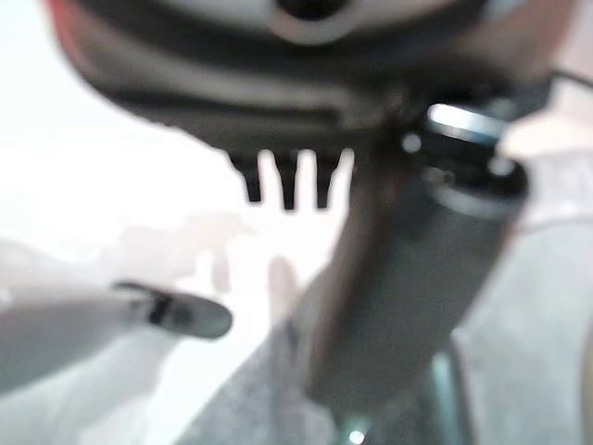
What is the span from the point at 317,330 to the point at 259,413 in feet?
1.22

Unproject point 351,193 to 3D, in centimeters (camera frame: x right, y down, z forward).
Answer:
(1.1, -1.0, 7.4)

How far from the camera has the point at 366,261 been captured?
0.176ft

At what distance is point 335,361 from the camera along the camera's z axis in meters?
0.07

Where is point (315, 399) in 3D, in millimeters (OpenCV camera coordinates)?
(2, 52, 88)

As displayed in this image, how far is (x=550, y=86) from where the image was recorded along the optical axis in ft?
0.17

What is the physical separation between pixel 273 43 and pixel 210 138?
0.03m

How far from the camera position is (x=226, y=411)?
0.37 m

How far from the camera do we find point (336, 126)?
0.06 meters

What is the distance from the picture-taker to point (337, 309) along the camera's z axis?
0.07 meters

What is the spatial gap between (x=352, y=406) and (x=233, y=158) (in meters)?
0.09

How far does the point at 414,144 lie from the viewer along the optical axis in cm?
5.4

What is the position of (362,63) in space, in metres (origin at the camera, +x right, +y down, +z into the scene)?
(0.008, -0.027, 0.044)

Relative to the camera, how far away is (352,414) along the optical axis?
3.45 inches

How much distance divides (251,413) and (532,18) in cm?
44.7

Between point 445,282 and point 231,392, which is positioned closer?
point 445,282

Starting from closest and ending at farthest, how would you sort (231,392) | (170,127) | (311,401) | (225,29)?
(225,29), (170,127), (311,401), (231,392)

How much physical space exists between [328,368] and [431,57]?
0.07m

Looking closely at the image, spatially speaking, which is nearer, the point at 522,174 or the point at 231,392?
the point at 522,174

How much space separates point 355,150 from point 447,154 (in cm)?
2.3

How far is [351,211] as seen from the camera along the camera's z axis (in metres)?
0.07

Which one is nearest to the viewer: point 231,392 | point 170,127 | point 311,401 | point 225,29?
point 225,29

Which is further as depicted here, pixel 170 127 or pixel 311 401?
pixel 311 401
